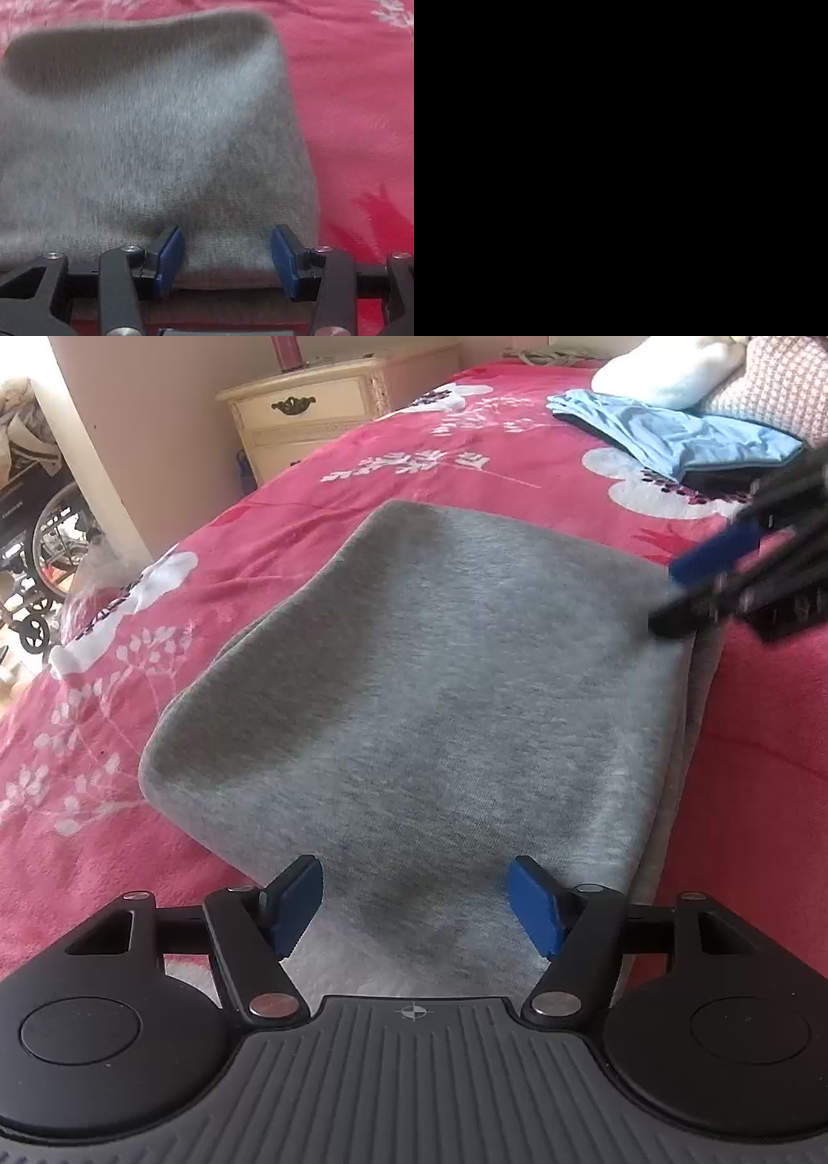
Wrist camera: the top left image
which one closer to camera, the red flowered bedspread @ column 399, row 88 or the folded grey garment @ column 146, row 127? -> folded grey garment
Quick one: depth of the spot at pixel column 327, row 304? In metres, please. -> 0.070
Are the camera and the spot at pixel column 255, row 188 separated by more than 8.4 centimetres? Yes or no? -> yes
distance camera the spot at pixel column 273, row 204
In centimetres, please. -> 17.8
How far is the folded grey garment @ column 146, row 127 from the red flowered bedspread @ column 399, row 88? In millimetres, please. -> 235
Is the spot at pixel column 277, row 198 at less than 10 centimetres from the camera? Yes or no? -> no
